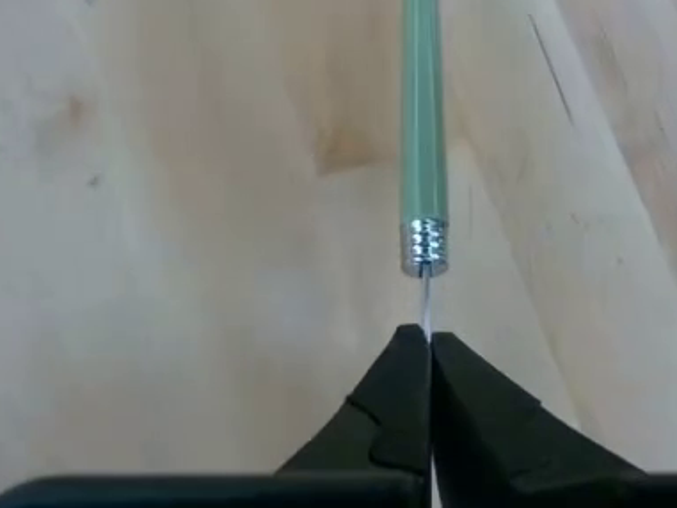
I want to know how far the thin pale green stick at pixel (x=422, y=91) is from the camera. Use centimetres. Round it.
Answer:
~12 centimetres
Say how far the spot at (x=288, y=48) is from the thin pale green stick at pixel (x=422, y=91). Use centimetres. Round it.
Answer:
~5 centimetres
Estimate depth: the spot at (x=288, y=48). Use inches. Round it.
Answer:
~6 inches
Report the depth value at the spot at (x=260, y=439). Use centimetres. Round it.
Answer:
~13 centimetres
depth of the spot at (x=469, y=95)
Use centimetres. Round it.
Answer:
~16 centimetres
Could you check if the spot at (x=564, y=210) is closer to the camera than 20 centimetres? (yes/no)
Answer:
yes
